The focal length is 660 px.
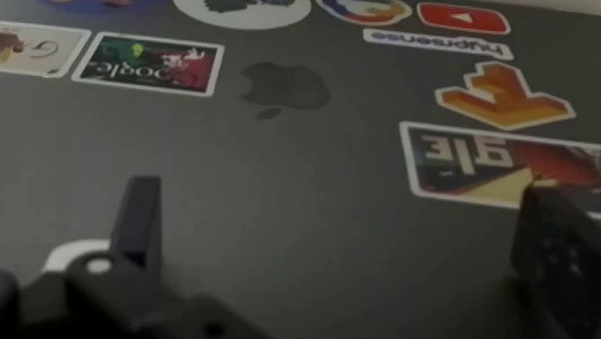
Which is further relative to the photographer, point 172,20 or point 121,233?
point 172,20

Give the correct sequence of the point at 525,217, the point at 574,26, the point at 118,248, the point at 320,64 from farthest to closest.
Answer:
the point at 574,26
the point at 320,64
the point at 525,217
the point at 118,248

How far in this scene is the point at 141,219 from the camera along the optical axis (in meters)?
0.131

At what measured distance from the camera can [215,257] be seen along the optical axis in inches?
6.48

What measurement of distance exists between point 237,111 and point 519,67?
11.4cm

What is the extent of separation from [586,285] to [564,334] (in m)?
0.021

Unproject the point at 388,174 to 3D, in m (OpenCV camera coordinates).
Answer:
(0.025, 0.001, 0.198)

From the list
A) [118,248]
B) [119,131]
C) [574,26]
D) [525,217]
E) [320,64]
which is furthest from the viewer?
[574,26]

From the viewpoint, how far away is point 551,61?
0.267 m

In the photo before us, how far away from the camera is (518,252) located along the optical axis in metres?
0.167

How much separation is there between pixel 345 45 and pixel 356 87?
30mm

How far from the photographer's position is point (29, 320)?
0.106 meters

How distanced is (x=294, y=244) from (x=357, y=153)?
0.144 ft

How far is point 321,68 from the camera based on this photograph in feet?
0.791

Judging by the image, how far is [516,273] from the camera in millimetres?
175

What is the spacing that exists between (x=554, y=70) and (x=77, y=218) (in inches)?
7.27

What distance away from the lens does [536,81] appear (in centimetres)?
25.2

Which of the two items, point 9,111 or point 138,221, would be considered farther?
point 9,111

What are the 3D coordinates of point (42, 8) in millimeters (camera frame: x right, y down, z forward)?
(-104, -65, 255)

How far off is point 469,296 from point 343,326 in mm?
33

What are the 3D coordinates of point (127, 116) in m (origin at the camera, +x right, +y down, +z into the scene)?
(-0.055, -0.017, 0.204)

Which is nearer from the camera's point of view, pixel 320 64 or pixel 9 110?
pixel 9 110

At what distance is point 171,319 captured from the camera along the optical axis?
93mm
